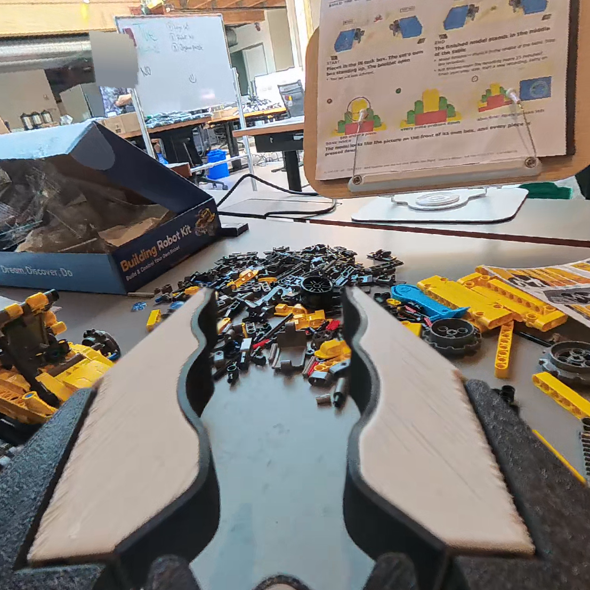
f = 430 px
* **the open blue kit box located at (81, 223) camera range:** 621 mm
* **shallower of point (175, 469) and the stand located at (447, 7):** point (175, 469)
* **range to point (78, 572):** 55 mm
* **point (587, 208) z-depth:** 580 mm
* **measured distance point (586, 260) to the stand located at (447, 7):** 354 mm
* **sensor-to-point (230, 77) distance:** 3628 mm
